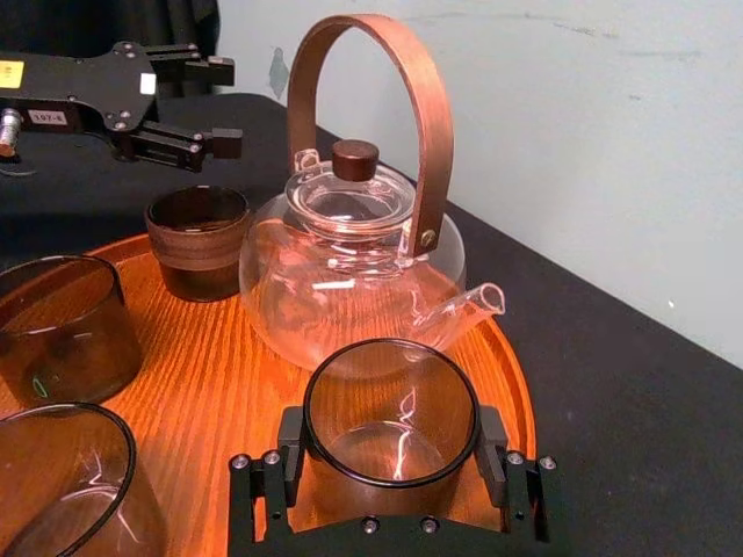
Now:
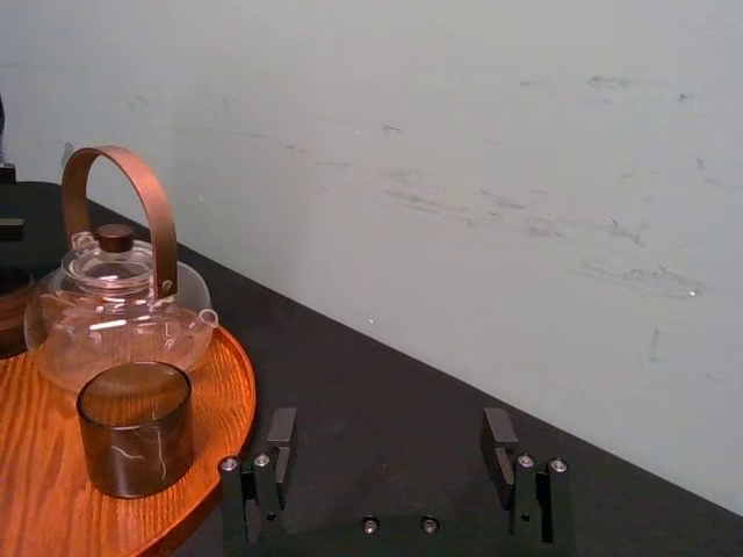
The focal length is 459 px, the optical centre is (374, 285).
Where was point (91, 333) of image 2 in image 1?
[315, 293]
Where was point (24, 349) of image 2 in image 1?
[237, 292]
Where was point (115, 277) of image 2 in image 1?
[349, 218]
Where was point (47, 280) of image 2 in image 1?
[265, 211]
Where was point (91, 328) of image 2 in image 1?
[316, 287]
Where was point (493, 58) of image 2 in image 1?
out of view
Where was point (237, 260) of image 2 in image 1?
[467, 196]
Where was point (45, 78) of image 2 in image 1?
out of view
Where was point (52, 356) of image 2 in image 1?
[269, 315]
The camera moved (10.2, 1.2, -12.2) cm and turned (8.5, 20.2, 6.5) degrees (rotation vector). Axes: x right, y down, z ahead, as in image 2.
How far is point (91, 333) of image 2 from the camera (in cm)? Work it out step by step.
In image 1: (315, 293)
Lens distortion: small
With the camera's turn undone = (315, 293) rotated by (-8.5, -20.2, -6.5) degrees = (138, 385)
Disparity in y = 385 − 333 = 52 px
Pixels from centre = 385 − 285 = 100 px
Depth = (focal length × move down − pixels from centre × move ahead) / disparity = (459 × 1.2 − 100 × (-12.2)) / 52 = (550.8 − (-1220)) / 52 = 1770.8 / 52 = 34.1 cm
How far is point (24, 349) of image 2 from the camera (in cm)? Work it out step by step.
In image 1: (237, 292)
Lens distortion: small
With the camera's turn undone = (237, 292) rotated by (-8.5, -20.2, -6.5) degrees = (32, 399)
Disparity in y = 399 − 349 = 50 px
Pixels from centre = 399 − 285 = 114 px
Depth = (focal length × move down − pixels from centre × move ahead) / disparity = (459 × 1.2 − 114 × (-12.2)) / 50 = (550.8 − (-1390.8)) / 50 = 1941.6 / 50 = 38.8 cm
